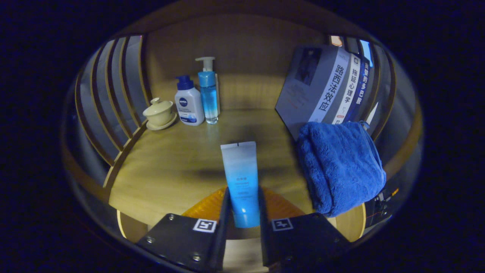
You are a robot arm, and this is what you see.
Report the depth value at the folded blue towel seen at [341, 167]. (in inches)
5.0 inches.

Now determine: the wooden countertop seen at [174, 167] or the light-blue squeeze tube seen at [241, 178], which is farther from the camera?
The wooden countertop.

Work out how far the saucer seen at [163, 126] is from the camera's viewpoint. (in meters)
0.258 meters.

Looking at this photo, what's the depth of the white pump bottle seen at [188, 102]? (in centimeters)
24.3 centimeters.

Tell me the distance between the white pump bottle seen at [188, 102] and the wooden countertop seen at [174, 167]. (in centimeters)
15.9 centimeters.

